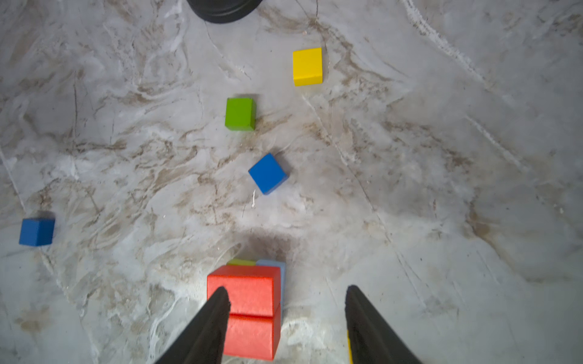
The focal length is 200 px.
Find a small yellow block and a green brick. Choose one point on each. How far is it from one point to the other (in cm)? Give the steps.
Small yellow block: at (308, 57), depth ≈ 21.1 cm
Green brick: at (240, 116), depth ≈ 21.9 cm
Gap across the image ≈ 9.1 cm
Depth gap = 21.9 − 21.1 = 0.8 cm
Distance = √(gap across the image² + depth gap²) = √(9.1² + 0.8²) = 9.1 cm
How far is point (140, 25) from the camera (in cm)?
27.1
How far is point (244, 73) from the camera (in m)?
0.239
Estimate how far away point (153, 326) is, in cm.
23.0
